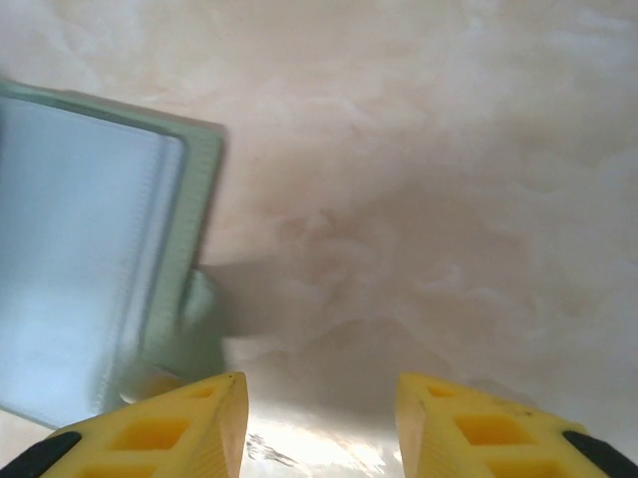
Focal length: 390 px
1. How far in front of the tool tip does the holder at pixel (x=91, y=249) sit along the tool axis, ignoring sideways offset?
41mm from the fingertips.
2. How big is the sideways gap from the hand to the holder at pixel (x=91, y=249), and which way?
72mm left, approximately.
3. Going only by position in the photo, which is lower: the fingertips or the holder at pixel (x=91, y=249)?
The fingertips are lower in the photo.
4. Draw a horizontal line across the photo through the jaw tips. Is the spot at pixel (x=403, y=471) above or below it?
The spot at pixel (x=403, y=471) appears below the jaw tips in the photo.
